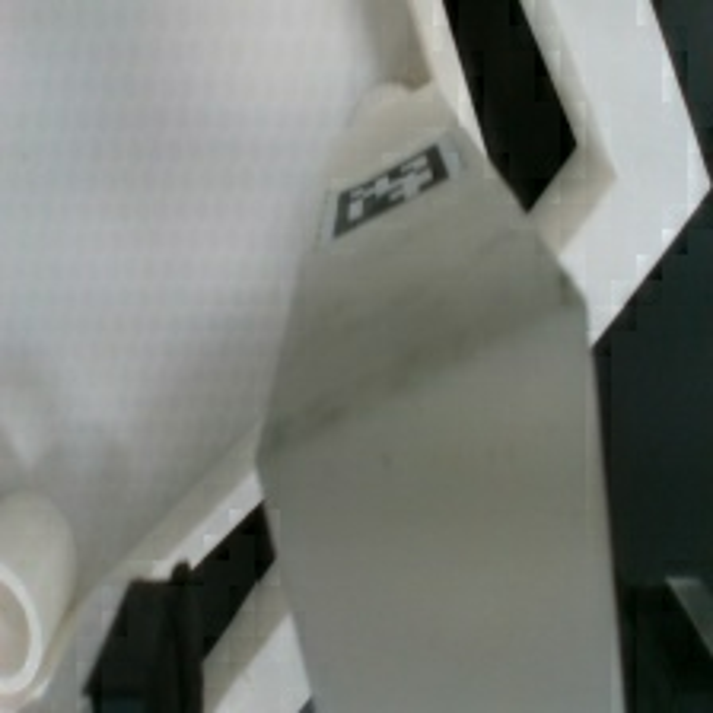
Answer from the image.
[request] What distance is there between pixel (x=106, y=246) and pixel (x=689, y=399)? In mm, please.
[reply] around 213 mm
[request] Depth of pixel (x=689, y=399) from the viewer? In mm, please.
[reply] around 188 mm
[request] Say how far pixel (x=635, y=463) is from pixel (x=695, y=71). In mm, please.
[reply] around 81 mm
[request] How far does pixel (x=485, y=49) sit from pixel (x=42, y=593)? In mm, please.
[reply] around 184 mm
